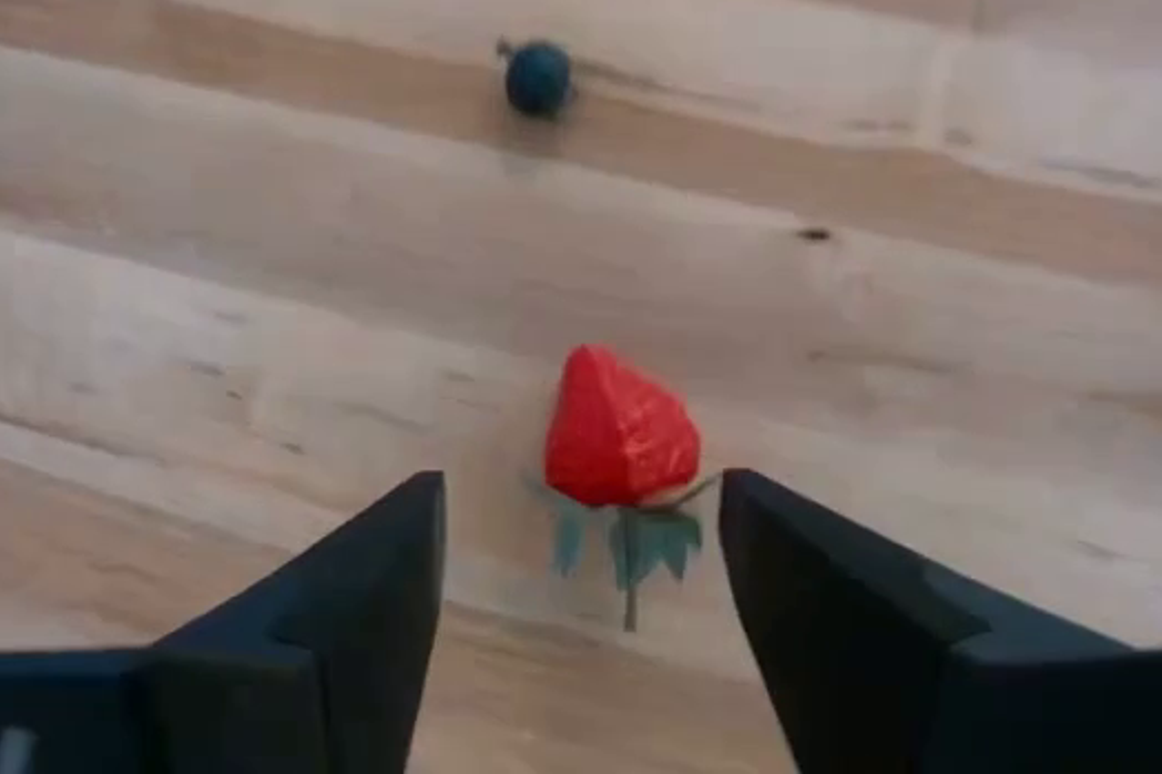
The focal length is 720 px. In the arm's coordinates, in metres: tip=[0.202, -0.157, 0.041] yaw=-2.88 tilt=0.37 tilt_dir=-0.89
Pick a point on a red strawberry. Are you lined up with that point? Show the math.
Red strawberry: at (622, 429)
Going straight down, the gripper lands at: (603, 473)
Offset right in the image: about 0.003 m
Offset up in the image: about 0.008 m
Image right, in the arm's axes = (cos(yaw), sin(yaw)) = (cos(-2.88), sin(-2.88)) = (-0.966, -0.259)
Image up, in the arm's axes = (-sin(yaw), cos(yaw)) = (0.259, -0.966)
Move = offset right * image right + offset up * image up = 0.003 * (-0.966, -0.259) + 0.008 * (0.259, -0.966) = (-0.001, -0.009) m
Goal = tip + move = (0.202, -0.157) + (-0.001, -0.009) = (0.201, -0.166) m
Distance to move = sqrt((-0.001)^2 + (-0.009)^2) = 0.009 m
Lined up (within 0.02 m)? 0.009 < 0.02, so yes
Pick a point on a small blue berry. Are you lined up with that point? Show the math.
Small blue berry: at (537, 76)
Going straight down, the gripper lands at: (603, 473)
Offset right in the image: about -0.014 m
Offset up in the image: about 0.082 m
Image right, in the arm's axes = (cos(yaw), sin(yaw)) = (cos(-2.88), sin(-2.88)) = (-0.966, -0.259)
Image up, in the arm's axes = (-sin(yaw), cos(yaw)) = (0.259, -0.966)
Move = offset right * image right + offset up * image up = -0.014 * (-0.966, -0.259) + 0.082 * (0.259, -0.966) = (0.035, -0.076) m
Goal = tip + move = (0.202, -0.157) + (0.035, -0.076) = (0.237, -0.233) m
Distance to move = sqrt(0.035^2 + (-0.076)^2) = 0.084 m
Lined up (within 0.02 m)? 0.084 >= 0.02, so no
